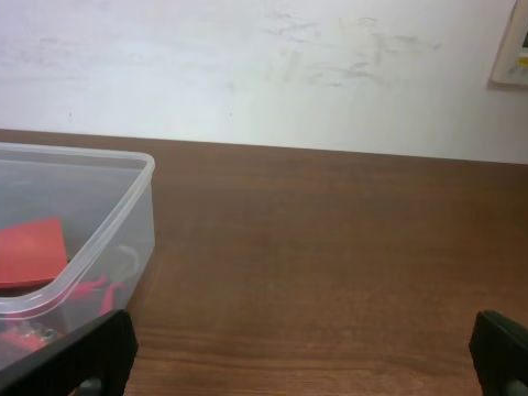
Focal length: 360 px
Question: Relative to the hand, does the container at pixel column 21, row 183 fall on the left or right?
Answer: left

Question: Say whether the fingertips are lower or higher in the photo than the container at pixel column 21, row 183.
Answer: lower

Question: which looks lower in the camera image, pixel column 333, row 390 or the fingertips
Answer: pixel column 333, row 390

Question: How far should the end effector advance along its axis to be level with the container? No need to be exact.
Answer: 239 mm

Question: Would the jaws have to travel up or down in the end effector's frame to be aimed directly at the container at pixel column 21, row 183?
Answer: down

